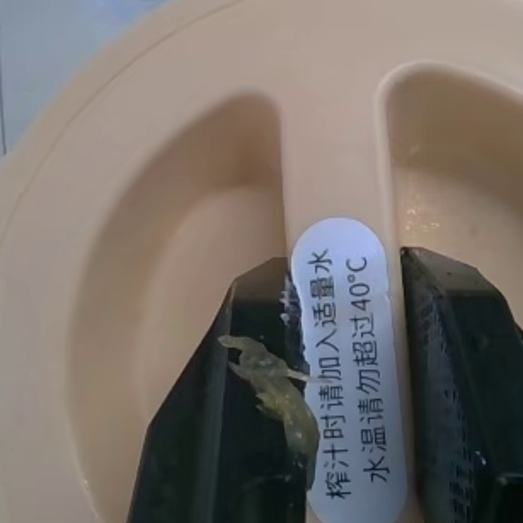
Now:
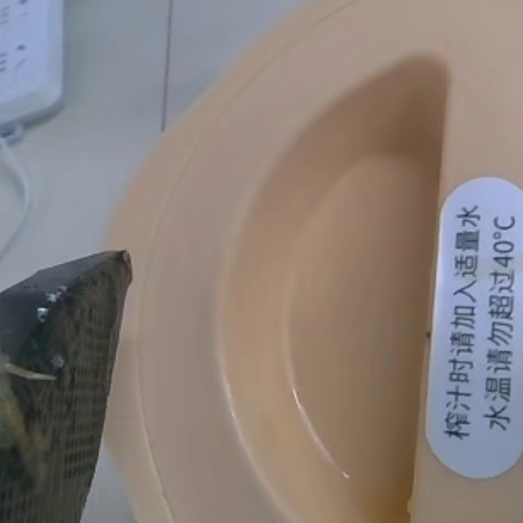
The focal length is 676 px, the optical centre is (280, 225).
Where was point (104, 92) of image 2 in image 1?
out of view
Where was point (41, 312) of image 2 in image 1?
on the gripper
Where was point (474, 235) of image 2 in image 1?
moved
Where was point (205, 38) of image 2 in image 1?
[35, 71]
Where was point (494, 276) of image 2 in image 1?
moved
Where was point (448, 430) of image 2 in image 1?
moved
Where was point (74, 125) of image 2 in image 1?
out of view
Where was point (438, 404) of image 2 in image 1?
moved
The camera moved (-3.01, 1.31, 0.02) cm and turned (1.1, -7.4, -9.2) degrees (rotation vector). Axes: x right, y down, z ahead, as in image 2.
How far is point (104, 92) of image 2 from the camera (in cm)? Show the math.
Match in image 1: out of view, so can't triangulate
Estimated depth: about 41.3 cm
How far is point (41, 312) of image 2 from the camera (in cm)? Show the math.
Match in image 1: it moves with the camera, so can't triangulate
Estimated depth: about 7.2 cm
